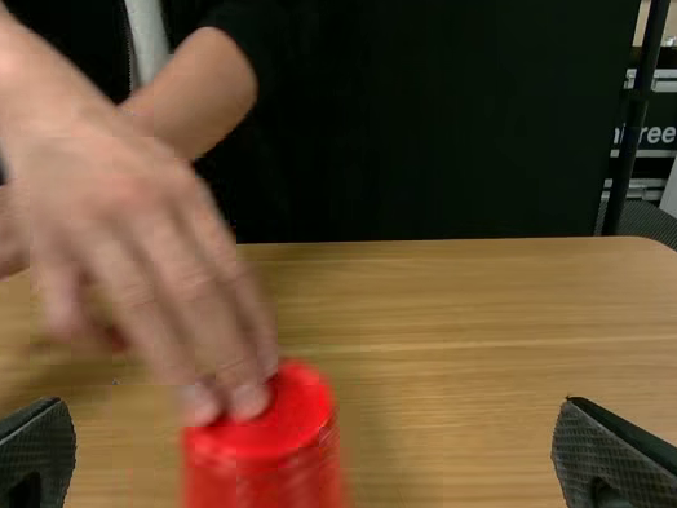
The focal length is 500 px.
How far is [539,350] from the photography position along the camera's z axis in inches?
17.30

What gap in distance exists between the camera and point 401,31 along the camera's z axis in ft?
2.358

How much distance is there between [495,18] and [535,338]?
20.05 inches

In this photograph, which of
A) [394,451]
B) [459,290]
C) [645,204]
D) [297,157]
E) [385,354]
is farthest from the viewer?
[645,204]

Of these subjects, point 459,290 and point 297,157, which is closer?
point 459,290

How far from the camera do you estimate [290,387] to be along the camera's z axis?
0.774 ft

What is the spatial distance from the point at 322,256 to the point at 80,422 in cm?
32.5

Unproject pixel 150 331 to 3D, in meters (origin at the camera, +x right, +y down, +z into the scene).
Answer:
(-0.080, 0.033, 0.209)

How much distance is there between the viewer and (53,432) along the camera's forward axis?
8.7 centimetres

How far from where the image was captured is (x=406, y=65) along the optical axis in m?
0.739

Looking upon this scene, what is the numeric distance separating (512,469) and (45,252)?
11.71 inches

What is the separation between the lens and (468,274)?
56.5 centimetres

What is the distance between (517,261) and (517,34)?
0.376 metres

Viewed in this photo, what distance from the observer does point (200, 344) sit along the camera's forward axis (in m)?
0.216

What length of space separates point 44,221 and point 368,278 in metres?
0.375

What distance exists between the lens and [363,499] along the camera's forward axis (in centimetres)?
30.0

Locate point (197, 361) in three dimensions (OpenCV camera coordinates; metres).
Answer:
(-0.061, 0.047, 0.216)

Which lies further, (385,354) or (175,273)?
(385,354)

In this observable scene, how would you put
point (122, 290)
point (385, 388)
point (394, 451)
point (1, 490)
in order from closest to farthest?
point (1, 490) < point (122, 290) < point (394, 451) < point (385, 388)

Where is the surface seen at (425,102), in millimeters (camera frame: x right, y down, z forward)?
(132, -231, 767)

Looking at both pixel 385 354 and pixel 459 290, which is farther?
pixel 459 290

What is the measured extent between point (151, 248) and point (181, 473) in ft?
0.563

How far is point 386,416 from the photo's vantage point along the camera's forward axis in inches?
14.33
